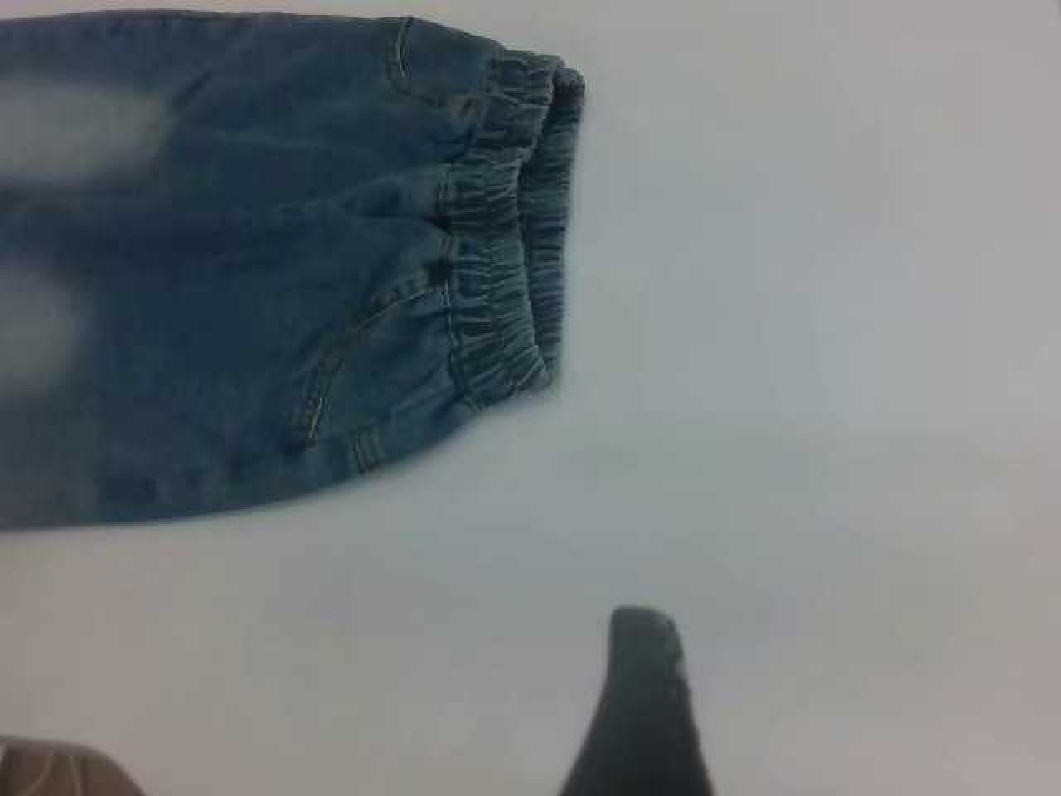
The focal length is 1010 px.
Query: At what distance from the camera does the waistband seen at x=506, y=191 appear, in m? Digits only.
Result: 0.532
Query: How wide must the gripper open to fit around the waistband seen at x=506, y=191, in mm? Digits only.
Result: 60
